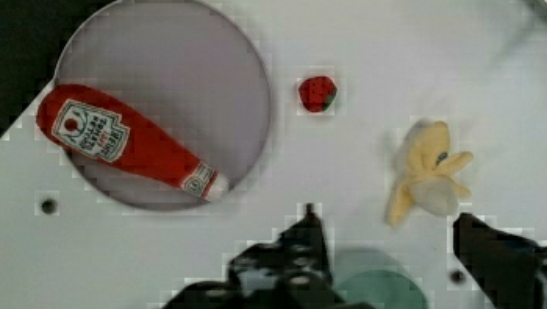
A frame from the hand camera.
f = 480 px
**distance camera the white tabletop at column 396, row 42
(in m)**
0.572 m

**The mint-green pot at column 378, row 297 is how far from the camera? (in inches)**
22.3 in

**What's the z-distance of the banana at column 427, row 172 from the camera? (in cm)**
55.7 cm

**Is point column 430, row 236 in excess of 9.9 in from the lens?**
yes

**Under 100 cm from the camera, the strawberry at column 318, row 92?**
yes

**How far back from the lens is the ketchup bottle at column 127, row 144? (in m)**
0.523 m

